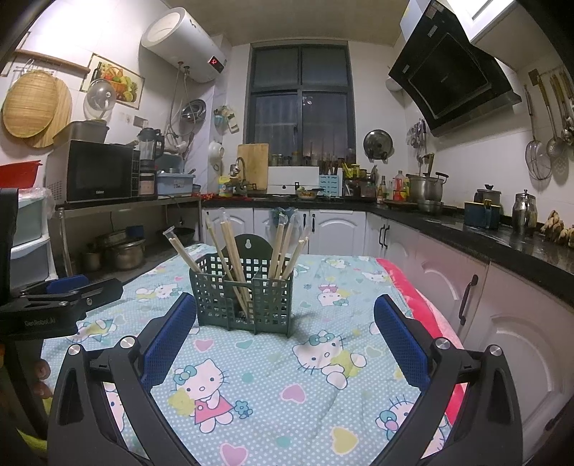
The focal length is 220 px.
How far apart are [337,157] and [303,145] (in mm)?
372

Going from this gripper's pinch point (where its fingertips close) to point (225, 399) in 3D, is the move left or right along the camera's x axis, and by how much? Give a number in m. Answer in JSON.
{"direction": "left", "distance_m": 0.074}

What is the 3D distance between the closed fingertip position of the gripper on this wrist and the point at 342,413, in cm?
19.1

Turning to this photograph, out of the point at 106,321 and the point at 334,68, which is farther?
the point at 334,68

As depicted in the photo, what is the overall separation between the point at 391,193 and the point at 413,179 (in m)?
0.705

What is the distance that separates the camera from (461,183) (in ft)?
3.356

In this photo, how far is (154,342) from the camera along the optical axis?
0.226ft

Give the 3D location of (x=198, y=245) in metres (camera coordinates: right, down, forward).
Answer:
(-0.365, 0.043, 0.876)

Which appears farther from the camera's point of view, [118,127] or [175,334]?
[118,127]

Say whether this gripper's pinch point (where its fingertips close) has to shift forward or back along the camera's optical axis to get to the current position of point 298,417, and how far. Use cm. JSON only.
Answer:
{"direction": "forward", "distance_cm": 5.6}

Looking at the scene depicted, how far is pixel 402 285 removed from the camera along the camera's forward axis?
0.525m

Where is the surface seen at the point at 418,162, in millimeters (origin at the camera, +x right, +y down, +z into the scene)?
(1176, -645, 1604)

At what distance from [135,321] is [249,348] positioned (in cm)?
24.2

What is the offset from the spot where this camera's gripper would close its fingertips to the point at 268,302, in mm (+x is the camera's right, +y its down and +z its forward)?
(-28, 73, 218)

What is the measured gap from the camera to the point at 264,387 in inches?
9.16

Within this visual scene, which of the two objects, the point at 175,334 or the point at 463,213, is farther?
the point at 463,213

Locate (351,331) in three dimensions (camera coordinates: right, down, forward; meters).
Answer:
(0.118, 0.172, 0.356)

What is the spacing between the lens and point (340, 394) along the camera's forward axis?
217 mm

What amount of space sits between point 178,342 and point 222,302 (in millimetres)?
287

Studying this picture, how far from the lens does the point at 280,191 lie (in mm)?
2116

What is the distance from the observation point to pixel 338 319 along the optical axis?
0.398 meters

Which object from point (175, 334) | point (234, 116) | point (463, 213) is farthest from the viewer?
point (234, 116)

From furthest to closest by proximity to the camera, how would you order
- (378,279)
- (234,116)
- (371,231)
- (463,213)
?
1. (234,116)
2. (371,231)
3. (463,213)
4. (378,279)

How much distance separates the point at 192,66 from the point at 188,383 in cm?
210.4

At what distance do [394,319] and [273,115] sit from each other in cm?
247.8

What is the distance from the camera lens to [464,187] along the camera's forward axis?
0.998m

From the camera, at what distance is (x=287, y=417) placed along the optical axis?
0.185 metres
